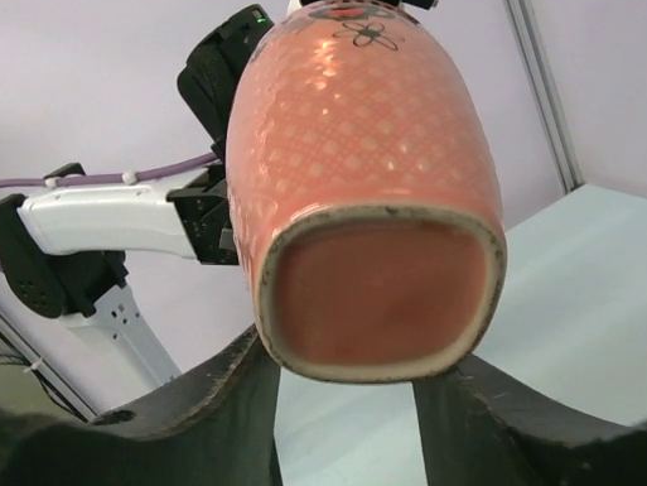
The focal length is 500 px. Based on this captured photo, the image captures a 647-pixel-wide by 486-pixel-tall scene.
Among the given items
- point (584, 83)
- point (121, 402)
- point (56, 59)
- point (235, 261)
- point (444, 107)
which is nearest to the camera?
point (444, 107)

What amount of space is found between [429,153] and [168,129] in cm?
78.4

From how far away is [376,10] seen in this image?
11.3 centimetres

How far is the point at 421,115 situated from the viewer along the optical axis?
0.084 metres

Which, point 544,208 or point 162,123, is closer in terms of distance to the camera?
point 162,123

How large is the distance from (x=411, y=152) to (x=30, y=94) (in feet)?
2.730

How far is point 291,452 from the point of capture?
68.0cm

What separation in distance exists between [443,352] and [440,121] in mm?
42

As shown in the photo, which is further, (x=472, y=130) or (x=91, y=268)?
(x=91, y=268)

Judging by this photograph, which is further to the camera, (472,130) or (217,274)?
(217,274)

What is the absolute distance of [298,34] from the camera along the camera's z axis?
0.108 m

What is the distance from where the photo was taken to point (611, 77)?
735 mm

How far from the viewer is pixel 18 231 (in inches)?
17.32

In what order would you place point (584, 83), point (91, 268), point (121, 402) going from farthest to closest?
1. point (121, 402)
2. point (584, 83)
3. point (91, 268)

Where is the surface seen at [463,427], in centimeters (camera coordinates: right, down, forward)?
(2.4, 3.1, 8.1)

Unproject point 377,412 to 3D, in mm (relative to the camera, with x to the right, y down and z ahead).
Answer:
(75, 232, 663)

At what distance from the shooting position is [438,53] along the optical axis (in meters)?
0.106

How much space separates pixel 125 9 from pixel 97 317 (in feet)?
1.583

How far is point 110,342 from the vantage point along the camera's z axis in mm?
515

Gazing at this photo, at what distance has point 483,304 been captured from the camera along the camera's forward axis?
0.085 metres

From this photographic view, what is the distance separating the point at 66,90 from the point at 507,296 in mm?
734

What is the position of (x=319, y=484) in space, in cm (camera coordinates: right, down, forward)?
(-0.5, 30.2, 60.3)

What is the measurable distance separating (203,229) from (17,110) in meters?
0.580
